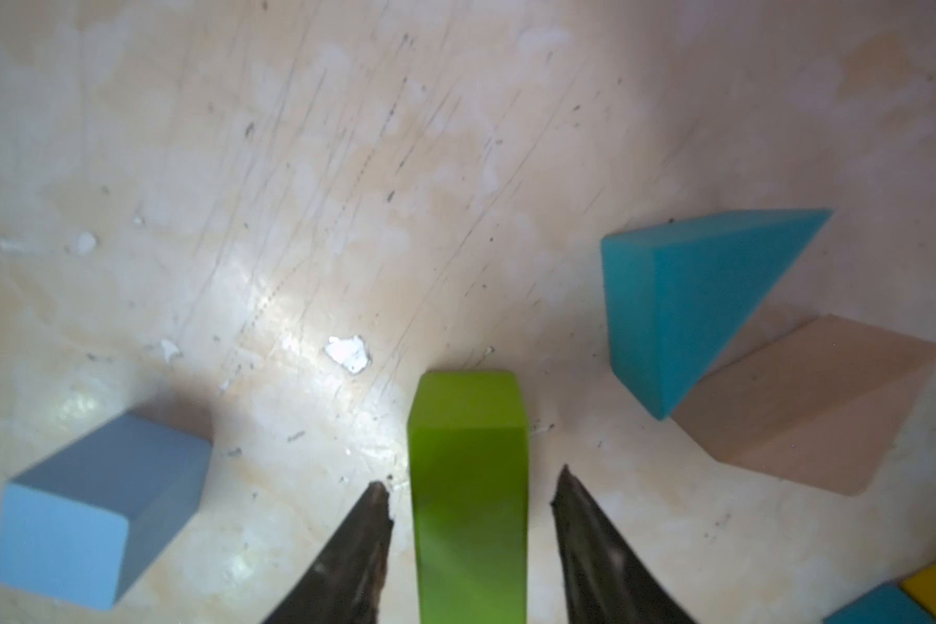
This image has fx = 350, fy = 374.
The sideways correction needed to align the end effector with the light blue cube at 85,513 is 9.7 cm to the left.
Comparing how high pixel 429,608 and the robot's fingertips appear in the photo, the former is lower.
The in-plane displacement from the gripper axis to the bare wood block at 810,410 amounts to 8.7 cm to the right and 2.4 cm up.
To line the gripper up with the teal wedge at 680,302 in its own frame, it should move 4.8 cm to the right and 5.1 cm up.
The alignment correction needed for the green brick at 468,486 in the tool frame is 0.1 cm to the left and 1.0 cm up.
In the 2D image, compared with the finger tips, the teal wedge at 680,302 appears higher.
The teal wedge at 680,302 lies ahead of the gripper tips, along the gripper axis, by 1.1 cm.
